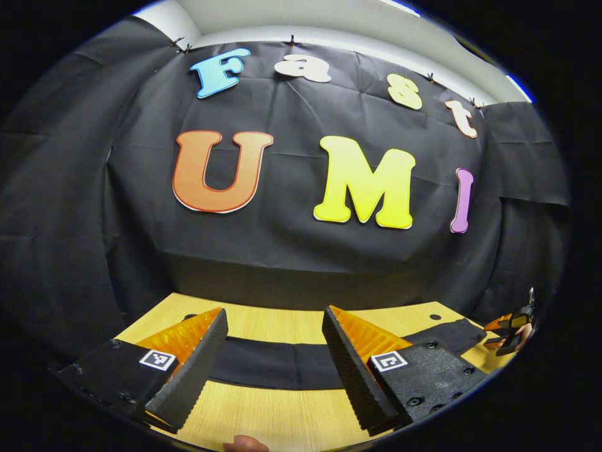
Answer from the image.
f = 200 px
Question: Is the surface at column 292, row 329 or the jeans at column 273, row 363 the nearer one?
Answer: the jeans at column 273, row 363

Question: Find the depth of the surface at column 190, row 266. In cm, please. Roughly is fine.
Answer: 53 cm

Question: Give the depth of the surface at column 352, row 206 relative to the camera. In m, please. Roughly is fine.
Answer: 0.59 m

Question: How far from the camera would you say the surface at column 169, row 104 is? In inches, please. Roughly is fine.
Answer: 19 in

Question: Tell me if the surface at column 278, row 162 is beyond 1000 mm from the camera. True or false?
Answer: false

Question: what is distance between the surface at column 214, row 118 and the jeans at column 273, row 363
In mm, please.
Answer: 785 mm

